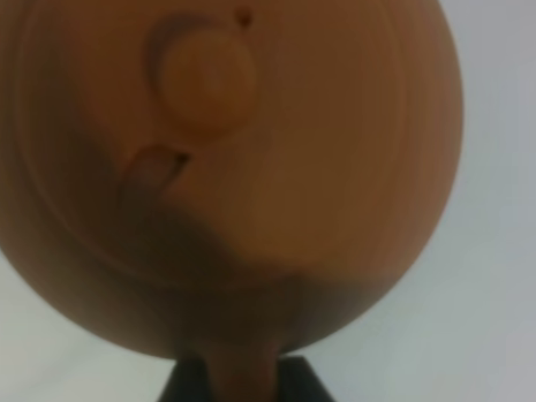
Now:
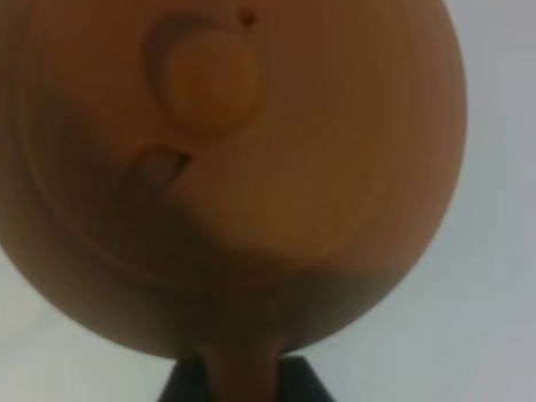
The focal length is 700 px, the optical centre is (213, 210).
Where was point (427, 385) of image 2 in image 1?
[480, 382]
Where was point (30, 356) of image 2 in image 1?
[75, 367]
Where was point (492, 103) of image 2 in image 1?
[532, 86]
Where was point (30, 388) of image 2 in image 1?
[77, 400]
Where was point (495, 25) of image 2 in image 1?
[530, 7]
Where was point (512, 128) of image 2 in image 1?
out of view
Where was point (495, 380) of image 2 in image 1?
out of view
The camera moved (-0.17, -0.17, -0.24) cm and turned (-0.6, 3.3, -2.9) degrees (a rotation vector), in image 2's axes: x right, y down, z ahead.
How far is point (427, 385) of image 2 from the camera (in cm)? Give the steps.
Match in image 1: (480, 382)
Lens distortion: small
With the camera's turn undone = (480, 382) rotated by (0.6, -3.3, 2.9) degrees = (426, 383)
Disparity in y = 383 − 385 = -2 px, too small to triangulate
Estimated depth ≈ 29.9 cm
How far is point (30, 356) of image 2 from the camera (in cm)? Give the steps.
Match in image 1: (75, 367)
Lens distortion: small
With the camera's turn undone = (75, 367) rotated by (0.6, -3.3, 2.9) degrees = (25, 353)
Disparity in x = 25 − 30 = -5 px, too small to triangulate
Estimated depth ≈ 28.3 cm
